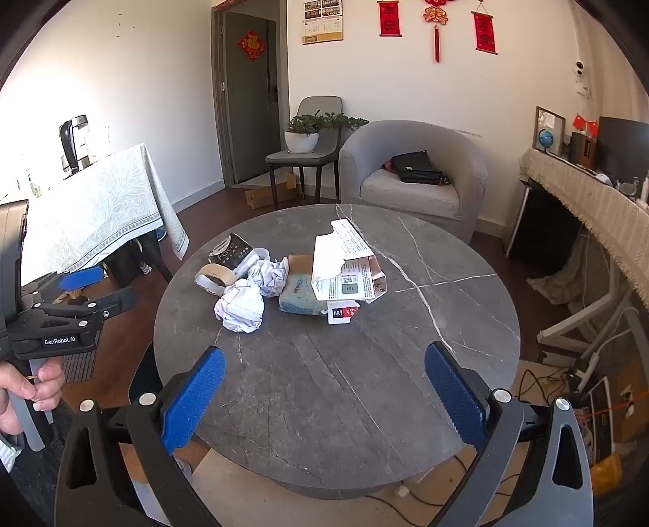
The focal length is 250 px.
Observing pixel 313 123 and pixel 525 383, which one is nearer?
pixel 525 383

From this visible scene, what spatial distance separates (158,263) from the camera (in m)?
0.809

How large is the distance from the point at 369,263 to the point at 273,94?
2.983 meters

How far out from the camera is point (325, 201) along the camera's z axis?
1.860 meters

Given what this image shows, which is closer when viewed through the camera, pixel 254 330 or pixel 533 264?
pixel 254 330

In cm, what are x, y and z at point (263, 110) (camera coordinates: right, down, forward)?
(-68.2, -182.7, 229.7)

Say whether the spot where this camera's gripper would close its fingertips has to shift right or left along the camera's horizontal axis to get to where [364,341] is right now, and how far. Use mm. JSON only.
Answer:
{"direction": "right", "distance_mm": 39}

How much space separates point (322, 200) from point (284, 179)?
0.378m

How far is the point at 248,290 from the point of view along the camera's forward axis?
0.239 meters

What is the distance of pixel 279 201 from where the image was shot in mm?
1880

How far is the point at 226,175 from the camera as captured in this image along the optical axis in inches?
90.94

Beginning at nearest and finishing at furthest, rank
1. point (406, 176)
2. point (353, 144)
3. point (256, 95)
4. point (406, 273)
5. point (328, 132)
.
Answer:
point (406, 273) < point (353, 144) < point (406, 176) < point (328, 132) < point (256, 95)

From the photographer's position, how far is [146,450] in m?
0.039

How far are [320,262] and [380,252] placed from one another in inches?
6.55

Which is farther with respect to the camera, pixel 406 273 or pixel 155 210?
pixel 155 210

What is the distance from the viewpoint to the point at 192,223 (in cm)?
170.9

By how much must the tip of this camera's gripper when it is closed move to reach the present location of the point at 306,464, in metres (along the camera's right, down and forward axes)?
(-0.014, 0.104, 0.014)

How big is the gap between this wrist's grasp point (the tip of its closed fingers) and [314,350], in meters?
0.109

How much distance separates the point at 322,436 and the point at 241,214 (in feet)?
5.905

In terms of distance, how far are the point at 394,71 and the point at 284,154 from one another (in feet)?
3.046

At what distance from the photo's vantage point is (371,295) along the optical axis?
0.214m

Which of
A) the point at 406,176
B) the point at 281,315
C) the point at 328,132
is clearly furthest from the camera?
the point at 328,132

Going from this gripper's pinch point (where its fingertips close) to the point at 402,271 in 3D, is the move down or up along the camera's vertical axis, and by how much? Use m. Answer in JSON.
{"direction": "up", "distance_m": 0.039}

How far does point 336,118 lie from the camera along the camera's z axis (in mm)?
1355

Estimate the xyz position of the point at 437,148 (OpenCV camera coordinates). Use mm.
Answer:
(667, -736, 1223)

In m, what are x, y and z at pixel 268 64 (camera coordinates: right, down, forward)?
(-0.628, -2.356, 2.024)

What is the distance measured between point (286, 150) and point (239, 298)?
157.0cm
